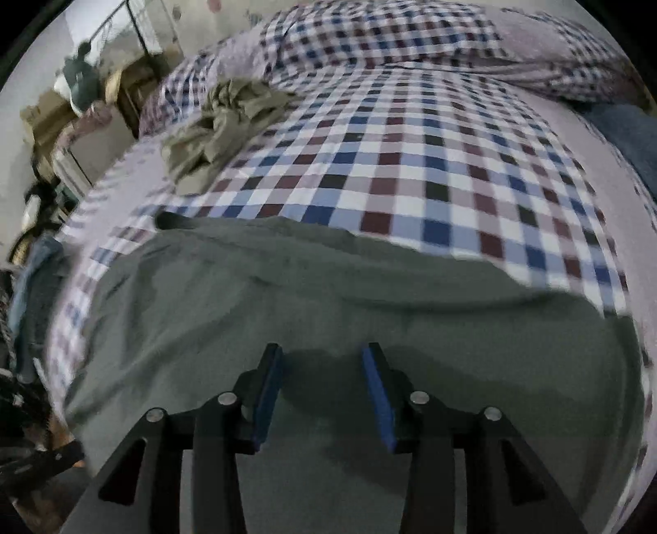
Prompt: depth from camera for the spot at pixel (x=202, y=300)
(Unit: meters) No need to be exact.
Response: It's 0.15 m away.

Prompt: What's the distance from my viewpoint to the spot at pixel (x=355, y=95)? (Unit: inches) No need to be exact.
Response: 14 in or so.

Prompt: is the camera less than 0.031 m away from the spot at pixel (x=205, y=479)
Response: no

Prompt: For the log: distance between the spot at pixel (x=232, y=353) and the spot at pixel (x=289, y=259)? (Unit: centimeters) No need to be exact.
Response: Just about 7 cm.

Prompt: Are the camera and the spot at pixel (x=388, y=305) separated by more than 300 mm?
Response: no

